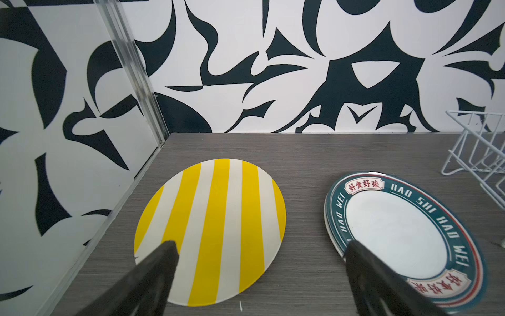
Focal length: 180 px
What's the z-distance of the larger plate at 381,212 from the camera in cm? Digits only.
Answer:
31.1
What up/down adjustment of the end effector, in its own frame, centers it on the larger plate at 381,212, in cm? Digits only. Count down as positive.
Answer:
14.1
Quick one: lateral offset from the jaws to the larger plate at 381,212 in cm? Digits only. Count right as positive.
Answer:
21.9
